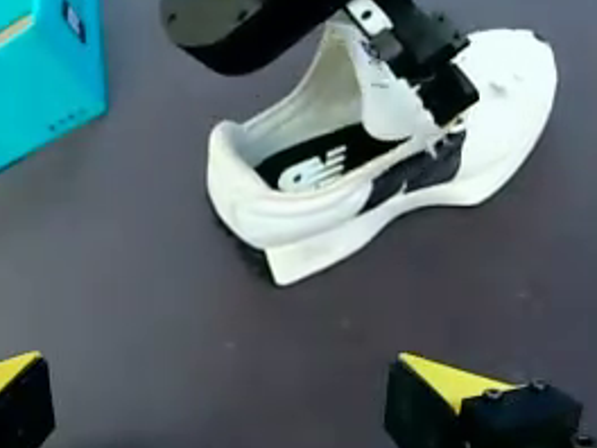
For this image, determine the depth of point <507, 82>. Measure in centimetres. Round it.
30 centimeters.
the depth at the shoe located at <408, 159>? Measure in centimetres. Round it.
29 centimeters.
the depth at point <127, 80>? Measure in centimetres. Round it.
51 centimeters.
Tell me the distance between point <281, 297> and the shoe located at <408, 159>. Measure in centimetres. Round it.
13 centimeters.
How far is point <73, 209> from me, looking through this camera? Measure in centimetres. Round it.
43 centimeters.
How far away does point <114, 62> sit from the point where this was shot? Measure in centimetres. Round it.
53 centimeters.
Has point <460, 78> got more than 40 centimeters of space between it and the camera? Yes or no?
No.
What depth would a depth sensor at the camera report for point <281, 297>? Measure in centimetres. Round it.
35 centimeters.
